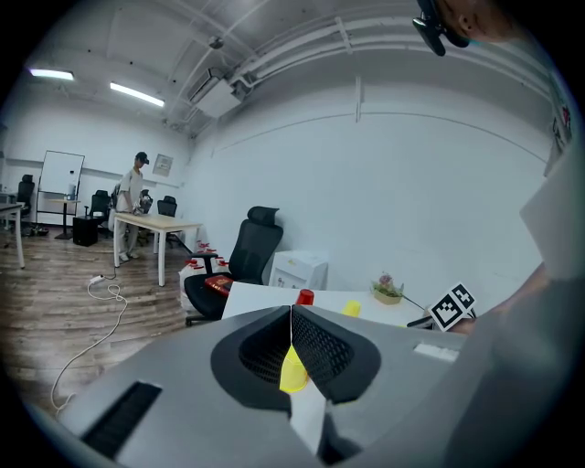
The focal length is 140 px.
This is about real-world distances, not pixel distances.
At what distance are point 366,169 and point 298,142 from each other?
756 millimetres

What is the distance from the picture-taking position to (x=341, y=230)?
100.5cm

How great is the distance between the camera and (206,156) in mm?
2522

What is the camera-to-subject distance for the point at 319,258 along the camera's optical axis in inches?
39.37

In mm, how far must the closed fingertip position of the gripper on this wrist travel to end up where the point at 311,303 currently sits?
365

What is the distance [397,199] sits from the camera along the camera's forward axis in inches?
31.50

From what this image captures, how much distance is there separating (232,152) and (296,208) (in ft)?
5.30

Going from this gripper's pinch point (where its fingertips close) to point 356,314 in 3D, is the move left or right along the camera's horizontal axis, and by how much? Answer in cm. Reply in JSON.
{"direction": "right", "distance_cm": 20.8}

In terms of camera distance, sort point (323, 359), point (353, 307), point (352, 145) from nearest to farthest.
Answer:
point (323, 359) → point (353, 307) → point (352, 145)

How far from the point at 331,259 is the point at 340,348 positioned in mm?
1021

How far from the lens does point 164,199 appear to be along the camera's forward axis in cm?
250.4

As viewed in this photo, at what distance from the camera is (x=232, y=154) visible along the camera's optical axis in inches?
74.72

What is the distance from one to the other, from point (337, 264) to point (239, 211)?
132.1cm

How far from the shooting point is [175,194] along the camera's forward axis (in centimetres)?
326.6

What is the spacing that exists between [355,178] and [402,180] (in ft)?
1.14

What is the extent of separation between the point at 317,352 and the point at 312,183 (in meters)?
1.22

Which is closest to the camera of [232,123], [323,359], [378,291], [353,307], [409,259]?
[323,359]

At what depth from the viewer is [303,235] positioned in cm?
117.7

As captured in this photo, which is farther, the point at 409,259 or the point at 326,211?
the point at 326,211

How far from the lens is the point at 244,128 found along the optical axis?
71.34 inches

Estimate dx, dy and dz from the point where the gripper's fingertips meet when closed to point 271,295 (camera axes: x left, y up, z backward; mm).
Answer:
(84, -183, -407)

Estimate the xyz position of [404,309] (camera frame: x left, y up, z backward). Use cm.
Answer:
(-58.6, -38.3, -54.7)

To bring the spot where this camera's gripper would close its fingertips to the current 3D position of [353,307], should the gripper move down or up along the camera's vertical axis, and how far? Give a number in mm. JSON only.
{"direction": "down", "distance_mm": 181}

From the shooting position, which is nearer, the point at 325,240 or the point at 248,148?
the point at 325,240

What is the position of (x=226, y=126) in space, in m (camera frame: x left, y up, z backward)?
(1.295, 2.183, -2.189)

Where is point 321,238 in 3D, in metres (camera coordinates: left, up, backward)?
(-0.240, -0.019, -1.089)

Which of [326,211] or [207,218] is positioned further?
[207,218]
